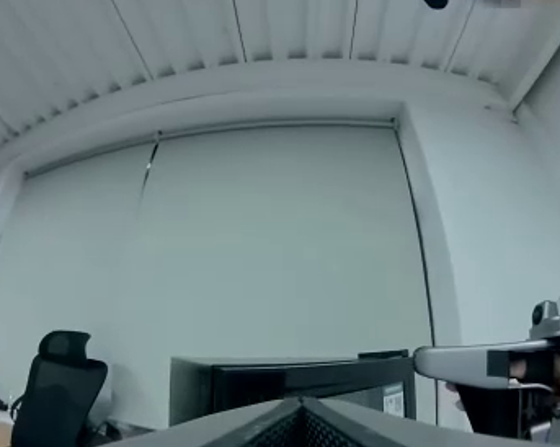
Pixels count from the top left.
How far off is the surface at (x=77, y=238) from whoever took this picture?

approx. 1.51 m

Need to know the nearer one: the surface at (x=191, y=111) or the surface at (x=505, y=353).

the surface at (x=505, y=353)

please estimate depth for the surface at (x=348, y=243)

approx. 1.30 m

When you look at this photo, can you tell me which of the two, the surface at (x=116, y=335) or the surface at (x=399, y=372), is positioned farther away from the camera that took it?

the surface at (x=116, y=335)

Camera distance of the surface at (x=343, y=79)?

approx. 1.59 m

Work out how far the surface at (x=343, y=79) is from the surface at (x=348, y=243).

approx. 1.14 m

